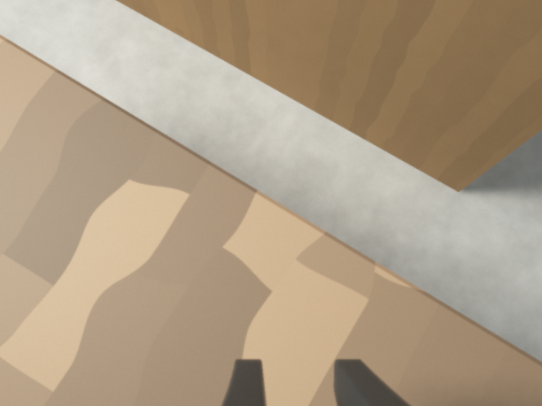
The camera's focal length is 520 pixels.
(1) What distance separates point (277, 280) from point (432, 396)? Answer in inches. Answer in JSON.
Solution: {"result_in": 2.9}
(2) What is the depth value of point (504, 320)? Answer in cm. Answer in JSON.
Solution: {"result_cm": 93.2}
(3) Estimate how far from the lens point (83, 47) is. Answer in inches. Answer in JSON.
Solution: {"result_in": 41.9}
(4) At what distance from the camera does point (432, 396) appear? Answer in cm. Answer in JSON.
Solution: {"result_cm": 20.5}
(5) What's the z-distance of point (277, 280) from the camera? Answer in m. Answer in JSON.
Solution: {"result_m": 0.216}
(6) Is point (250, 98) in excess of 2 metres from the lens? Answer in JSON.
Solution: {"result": false}
